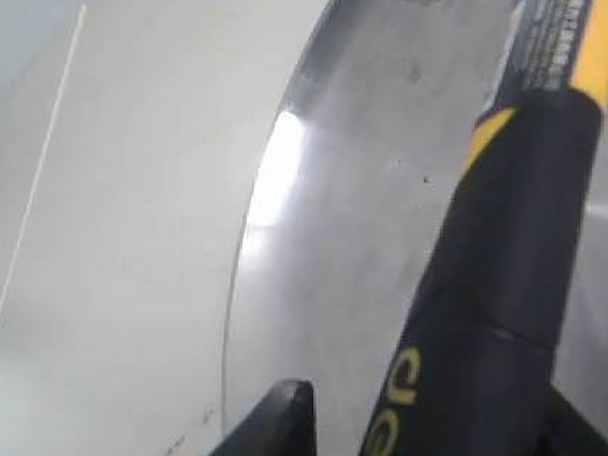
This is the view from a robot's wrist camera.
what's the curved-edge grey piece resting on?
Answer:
It seems to be resting on a pale, off-white surface.
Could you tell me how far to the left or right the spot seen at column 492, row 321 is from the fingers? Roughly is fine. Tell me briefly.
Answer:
About 9mm to the right, I think.
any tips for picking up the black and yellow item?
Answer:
Grip firmly around its narrow body.
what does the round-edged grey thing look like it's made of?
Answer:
It looks like shiny metal.
